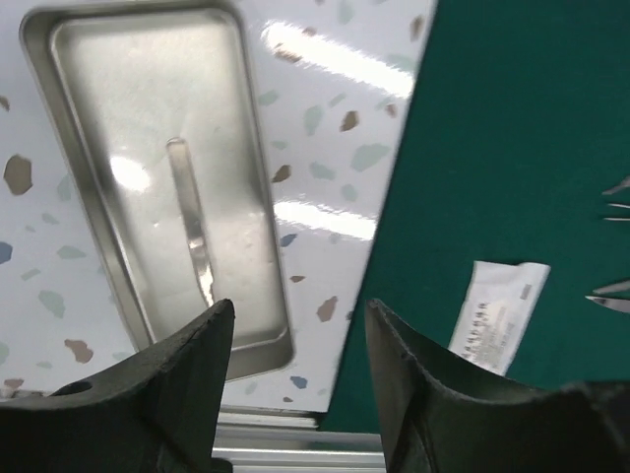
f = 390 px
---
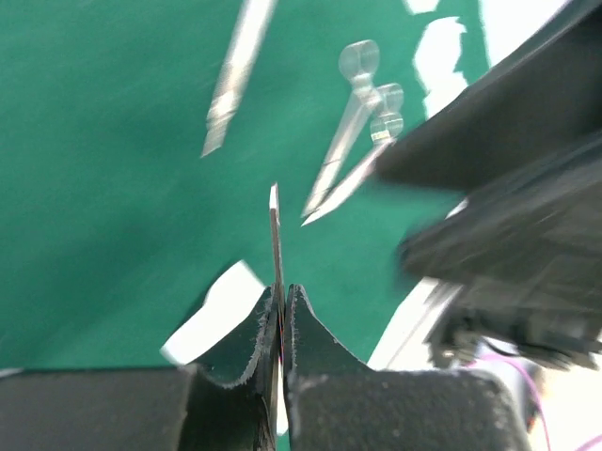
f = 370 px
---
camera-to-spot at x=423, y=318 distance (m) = 0.412
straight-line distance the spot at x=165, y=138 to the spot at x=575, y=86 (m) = 0.171
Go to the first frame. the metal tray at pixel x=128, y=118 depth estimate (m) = 0.191
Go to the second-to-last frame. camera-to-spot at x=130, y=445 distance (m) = 0.064
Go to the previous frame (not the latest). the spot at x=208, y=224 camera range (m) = 0.220
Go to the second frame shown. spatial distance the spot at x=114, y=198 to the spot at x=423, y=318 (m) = 0.348
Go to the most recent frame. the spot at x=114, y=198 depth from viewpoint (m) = 0.170
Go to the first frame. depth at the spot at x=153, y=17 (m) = 0.178
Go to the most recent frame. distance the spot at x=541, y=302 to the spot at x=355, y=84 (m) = 0.232
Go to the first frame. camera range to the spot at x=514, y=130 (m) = 0.242
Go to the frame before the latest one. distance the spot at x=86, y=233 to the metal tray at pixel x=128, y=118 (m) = 0.067
